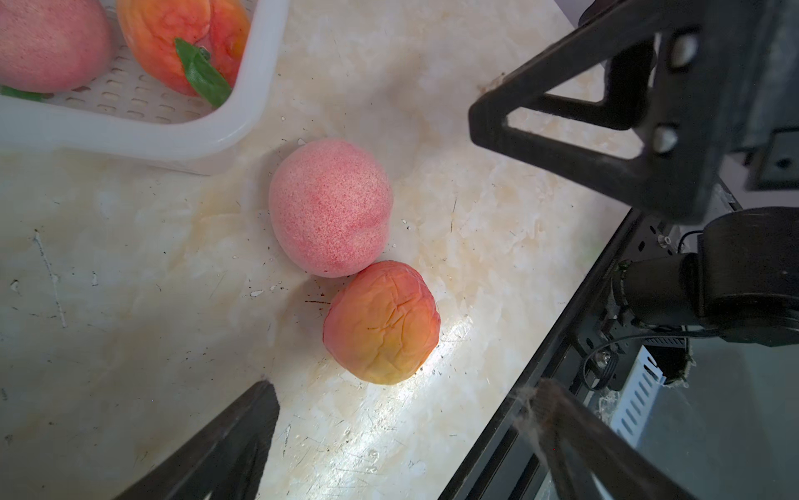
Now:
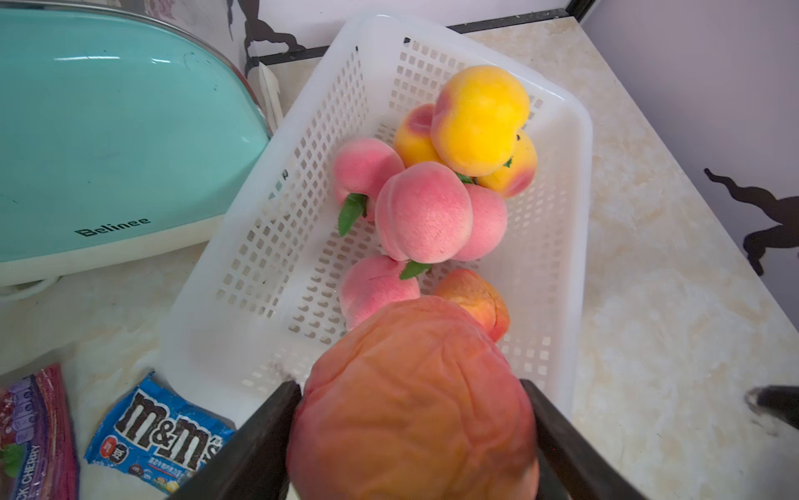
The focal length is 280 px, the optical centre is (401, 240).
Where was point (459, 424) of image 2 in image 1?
moved
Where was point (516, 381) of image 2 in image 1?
moved
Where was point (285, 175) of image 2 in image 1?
out of view
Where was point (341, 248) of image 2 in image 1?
out of view
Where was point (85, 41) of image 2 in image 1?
out of view
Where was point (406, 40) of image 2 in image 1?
out of view
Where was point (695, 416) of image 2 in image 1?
[528, 165]
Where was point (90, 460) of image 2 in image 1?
out of view
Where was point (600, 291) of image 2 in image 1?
[422, 54]
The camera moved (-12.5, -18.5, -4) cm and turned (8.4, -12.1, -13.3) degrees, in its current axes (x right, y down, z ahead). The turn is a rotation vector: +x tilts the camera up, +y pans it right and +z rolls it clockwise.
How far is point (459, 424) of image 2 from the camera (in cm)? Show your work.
In image 1: it moved, so can't triangulate
Estimated depth ≈ 6.4 cm
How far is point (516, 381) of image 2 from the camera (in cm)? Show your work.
In image 1: it moved, so can't triangulate
Estimated depth ≈ 7.8 cm
